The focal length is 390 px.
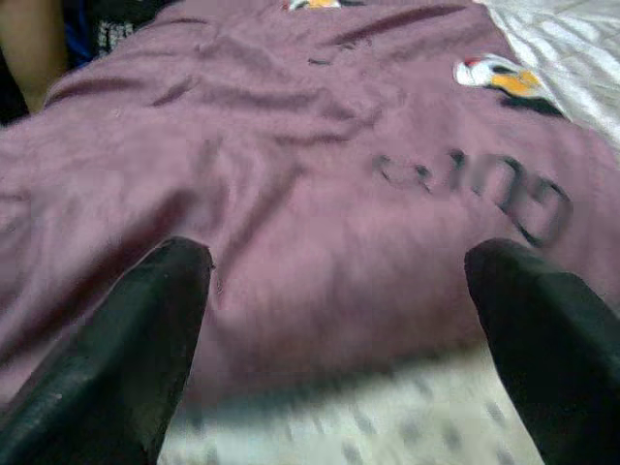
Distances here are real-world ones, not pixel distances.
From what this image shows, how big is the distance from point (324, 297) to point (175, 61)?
0.371 metres

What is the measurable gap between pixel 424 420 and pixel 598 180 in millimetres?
121

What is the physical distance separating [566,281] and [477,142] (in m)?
0.108

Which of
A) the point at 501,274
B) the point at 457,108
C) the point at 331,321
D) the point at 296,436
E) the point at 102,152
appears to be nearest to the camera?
the point at 501,274

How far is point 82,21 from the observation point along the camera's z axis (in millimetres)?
967

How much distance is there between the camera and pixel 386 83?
348mm

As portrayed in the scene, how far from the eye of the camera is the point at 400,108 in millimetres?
249

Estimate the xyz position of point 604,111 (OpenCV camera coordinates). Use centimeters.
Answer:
(25.2, -9.9, 33.6)

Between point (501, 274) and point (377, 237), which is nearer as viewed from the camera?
point (501, 274)

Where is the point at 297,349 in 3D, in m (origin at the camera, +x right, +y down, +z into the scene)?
(-0.004, 0.044, 0.143)

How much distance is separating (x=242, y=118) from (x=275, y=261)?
0.200 m

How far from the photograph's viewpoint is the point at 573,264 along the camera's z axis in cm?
15.7

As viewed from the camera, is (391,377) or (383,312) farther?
(391,377)

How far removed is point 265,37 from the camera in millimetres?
455

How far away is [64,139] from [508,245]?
32.9 centimetres

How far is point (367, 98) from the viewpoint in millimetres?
324

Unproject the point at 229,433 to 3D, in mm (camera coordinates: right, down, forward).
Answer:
(-34, 87, 167)

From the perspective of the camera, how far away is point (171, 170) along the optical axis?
0.168 m

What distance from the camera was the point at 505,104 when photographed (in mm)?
307

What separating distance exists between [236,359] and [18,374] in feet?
0.235

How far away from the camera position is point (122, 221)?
149mm

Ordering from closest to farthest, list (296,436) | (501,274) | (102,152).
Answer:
(501,274) → (296,436) → (102,152)

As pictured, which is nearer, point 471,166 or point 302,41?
point 471,166
